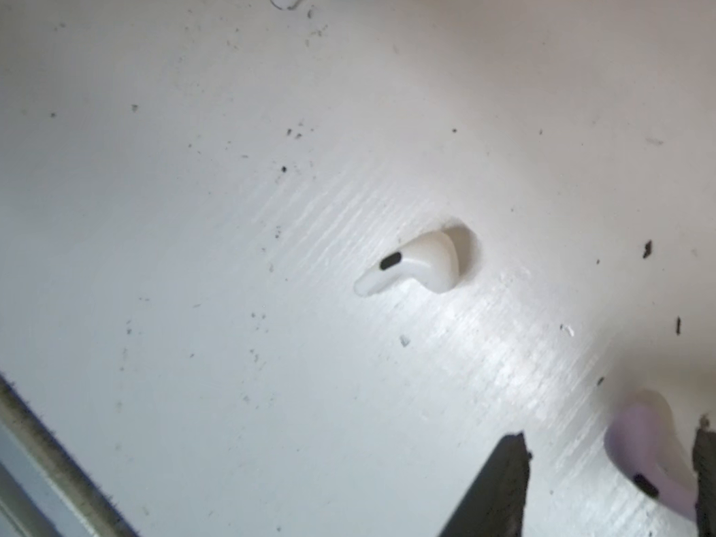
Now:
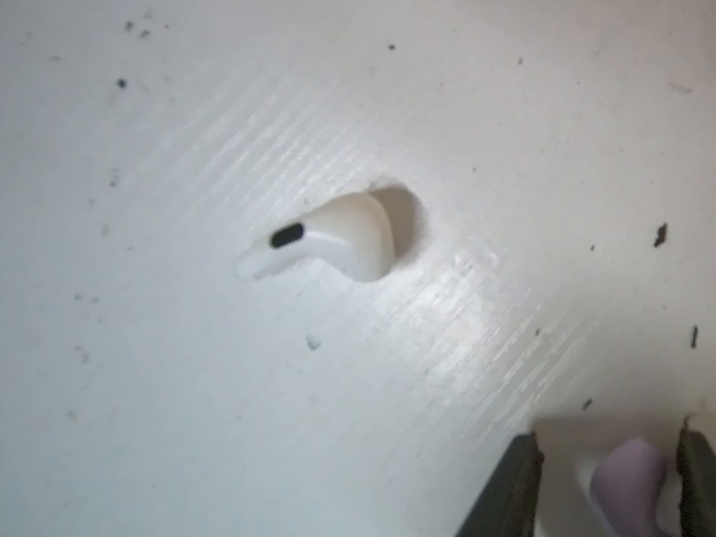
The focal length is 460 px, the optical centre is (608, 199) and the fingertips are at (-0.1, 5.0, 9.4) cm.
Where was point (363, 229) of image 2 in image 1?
[439, 255]
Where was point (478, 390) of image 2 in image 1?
[520, 373]
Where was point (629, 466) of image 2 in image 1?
[633, 423]
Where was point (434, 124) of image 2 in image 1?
[484, 181]
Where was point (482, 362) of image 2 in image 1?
[522, 351]
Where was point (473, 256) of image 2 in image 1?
[513, 273]
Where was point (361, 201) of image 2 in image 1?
[436, 236]
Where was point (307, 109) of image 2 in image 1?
[400, 176]
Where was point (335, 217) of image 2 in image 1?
[420, 248]
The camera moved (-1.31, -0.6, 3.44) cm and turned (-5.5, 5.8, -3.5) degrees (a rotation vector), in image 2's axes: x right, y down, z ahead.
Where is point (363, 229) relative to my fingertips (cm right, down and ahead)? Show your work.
In image 1: (439, 255)
Lens distortion: small, but non-square pixels can throw off triangulation
Depth by eye ≈ 8.3 cm
Right of the camera = (x - centre x) × depth / focal length = (363 - 608) × 8.3 / 460 = -4.4 cm
Down from the camera = (y - centre y) × depth / focal length = (229 - 199) × 8.3 / 460 = 0.5 cm
From the fingertips = (right, down, depth) - fingertips = (-4.4, 0.5, 8.3) - (-0.1, 5.0, 9.4) = (-4.3, -4.5, -1.1) cm
If I closed now, would that point be between the fingertips? no
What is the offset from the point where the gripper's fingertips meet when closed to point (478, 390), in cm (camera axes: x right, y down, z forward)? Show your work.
In image 1: (520, 373)
Lens distortion: small
Without the rotation = (520, 373) rotated by (5.5, -5.8, 3.5) degrees = (465, 321)
Parallax in y = 321 - 390 = -69 px
Pixels from centre = 321 - 199 = 122 px
Depth = (focal length × move down - pixels from centre × move ahead) / parallax = (460 × (-0.6) - 122 × 3.44) / (-69) = (-276 - 419.68) / (-69) = -695.68 / (-69) = 10.1 cm
Right of the camera ≈ -2.9 cm
Down from the camera ≈ 3.9 cm
From the fingertips = (right, down, depth) - fingertips = (-2.9, 3.9, 10.1) - (-0.1, 5.0, 9.4) = (-2.8, -1.1, 0.7) cm
If I closed now, would that point be between the fingertips? maybe
